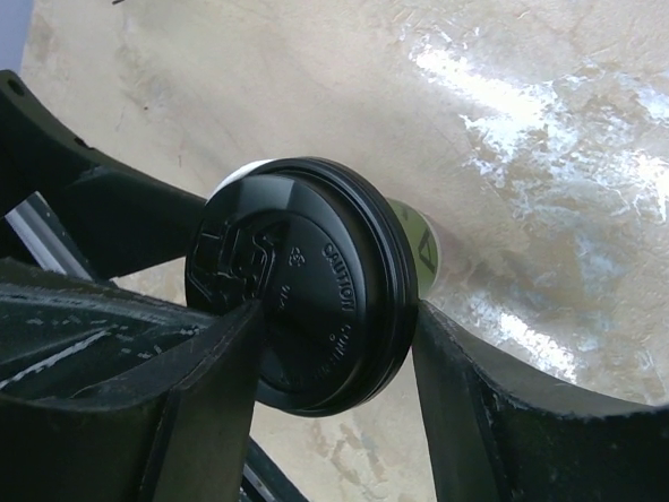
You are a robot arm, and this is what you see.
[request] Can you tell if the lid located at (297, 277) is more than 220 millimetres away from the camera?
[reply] no
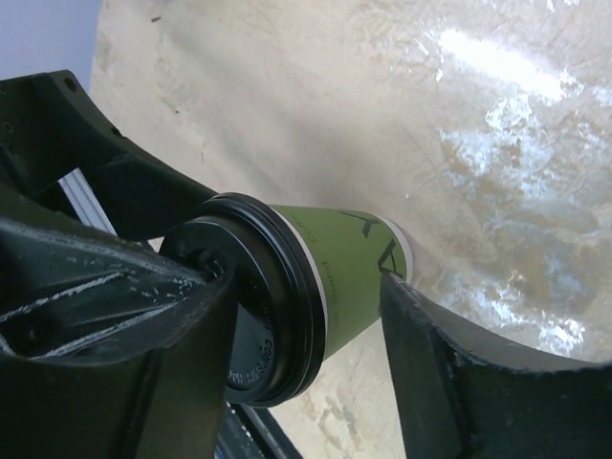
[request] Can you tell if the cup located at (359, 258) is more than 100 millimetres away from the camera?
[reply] yes
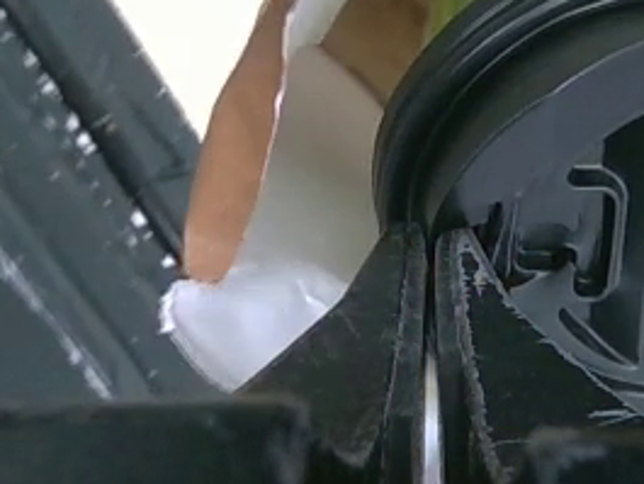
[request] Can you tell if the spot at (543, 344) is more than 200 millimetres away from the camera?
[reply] no
